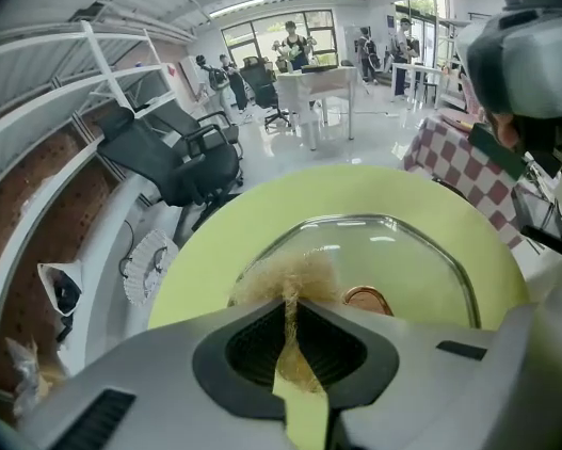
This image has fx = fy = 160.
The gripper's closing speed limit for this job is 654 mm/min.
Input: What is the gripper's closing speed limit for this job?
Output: 654 mm/min
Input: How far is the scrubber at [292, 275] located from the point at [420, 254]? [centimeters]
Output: About 18.7 cm.
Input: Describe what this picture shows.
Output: A gripper holds a brush with tan bristles over a clear tray on a round yellow-green table, in a bright room with office chairs and several people in the background.
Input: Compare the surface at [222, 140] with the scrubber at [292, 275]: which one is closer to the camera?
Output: The scrubber at [292, 275].
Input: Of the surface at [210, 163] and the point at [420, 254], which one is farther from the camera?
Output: The surface at [210, 163].
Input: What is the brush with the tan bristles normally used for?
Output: It is normally used for scrubbing or sweeping things clean.
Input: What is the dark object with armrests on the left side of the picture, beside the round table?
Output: It is a black office chair.
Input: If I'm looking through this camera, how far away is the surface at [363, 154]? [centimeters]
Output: About 156.9 cm.
